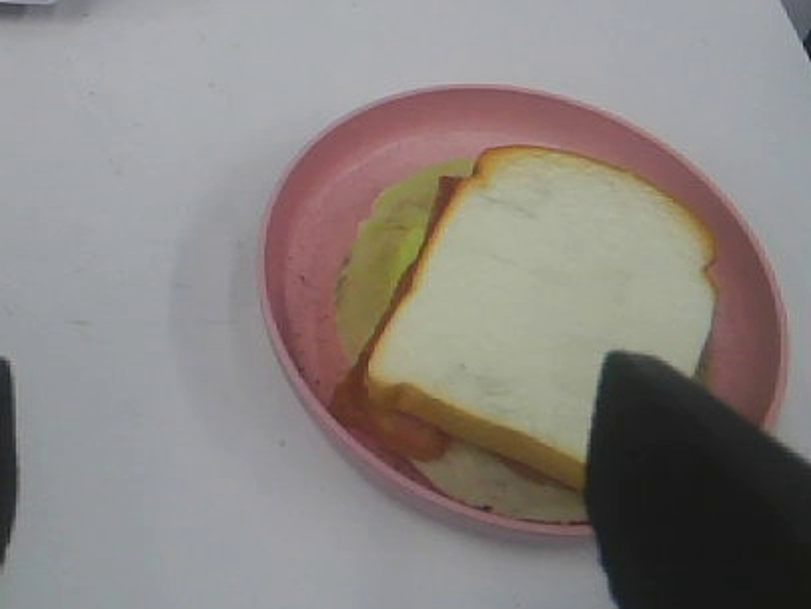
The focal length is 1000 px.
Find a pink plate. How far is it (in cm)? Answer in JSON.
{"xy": [409, 131], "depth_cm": 46.1}
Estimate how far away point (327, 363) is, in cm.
38.9
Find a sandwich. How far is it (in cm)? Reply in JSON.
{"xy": [497, 271], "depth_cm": 37.5}
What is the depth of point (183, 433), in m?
0.378
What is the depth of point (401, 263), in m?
0.398
